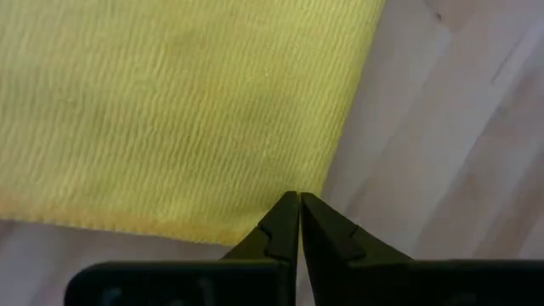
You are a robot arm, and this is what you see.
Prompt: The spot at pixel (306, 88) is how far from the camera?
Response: ~10.4 centimeters.

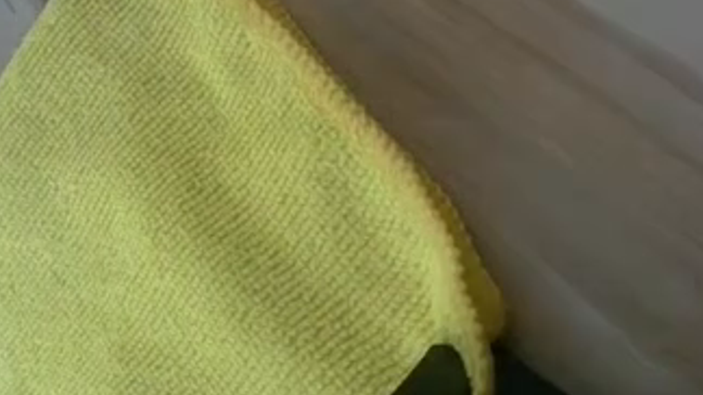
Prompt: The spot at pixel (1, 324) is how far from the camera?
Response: ~15.0 centimeters.

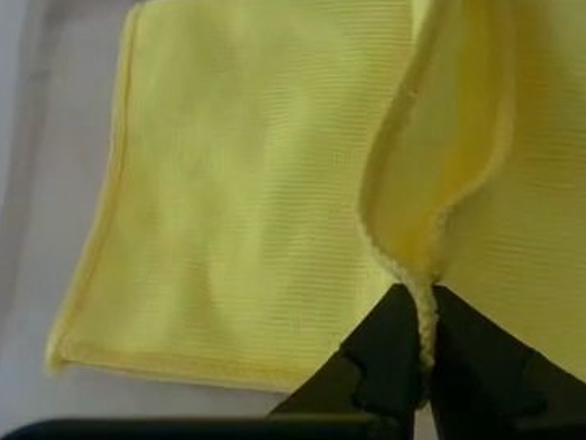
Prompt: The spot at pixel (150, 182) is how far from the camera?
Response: ~19.2 centimeters.

